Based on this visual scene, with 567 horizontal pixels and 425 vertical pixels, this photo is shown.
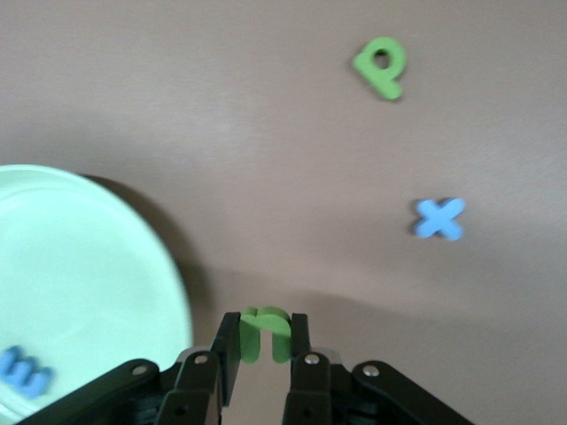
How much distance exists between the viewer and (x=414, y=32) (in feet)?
0.639

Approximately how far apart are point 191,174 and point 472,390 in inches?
8.80

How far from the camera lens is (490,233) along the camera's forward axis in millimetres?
203

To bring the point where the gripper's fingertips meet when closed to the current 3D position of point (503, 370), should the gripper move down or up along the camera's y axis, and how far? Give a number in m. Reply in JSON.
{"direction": "down", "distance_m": 0.034}

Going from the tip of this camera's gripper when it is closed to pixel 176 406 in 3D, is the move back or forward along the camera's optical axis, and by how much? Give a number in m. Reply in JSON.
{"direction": "back", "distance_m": 0.077}

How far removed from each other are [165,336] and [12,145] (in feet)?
0.535

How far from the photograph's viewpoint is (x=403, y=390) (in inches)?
3.94

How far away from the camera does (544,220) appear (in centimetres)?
19.9

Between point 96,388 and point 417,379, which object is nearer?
point 96,388

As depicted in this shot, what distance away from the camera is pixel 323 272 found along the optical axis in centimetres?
21.5

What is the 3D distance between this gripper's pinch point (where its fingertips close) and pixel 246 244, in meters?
0.071

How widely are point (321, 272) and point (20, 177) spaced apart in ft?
0.632

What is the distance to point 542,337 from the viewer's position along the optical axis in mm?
207

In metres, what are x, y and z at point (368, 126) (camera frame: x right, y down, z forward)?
(0.048, -0.053, 0.203)

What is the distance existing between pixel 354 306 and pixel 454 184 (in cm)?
9.6

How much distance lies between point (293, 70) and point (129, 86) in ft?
0.340

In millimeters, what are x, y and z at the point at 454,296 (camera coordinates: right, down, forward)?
(103, 49, 209)

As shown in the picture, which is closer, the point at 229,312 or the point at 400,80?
the point at 229,312

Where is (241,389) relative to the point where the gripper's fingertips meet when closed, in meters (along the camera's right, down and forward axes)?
(-0.020, 0.054, 0.065)

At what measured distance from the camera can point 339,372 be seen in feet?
0.390

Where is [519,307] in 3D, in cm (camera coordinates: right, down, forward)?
(14.1, 5.5, 20.6)

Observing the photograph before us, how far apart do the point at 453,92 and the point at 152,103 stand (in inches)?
7.12

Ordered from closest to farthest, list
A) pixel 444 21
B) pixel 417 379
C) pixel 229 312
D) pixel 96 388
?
pixel 96 388 → pixel 229 312 → pixel 444 21 → pixel 417 379

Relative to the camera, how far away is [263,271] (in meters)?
0.219

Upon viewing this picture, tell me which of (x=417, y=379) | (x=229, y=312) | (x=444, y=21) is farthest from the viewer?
(x=417, y=379)

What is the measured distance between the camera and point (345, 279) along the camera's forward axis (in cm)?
21.5
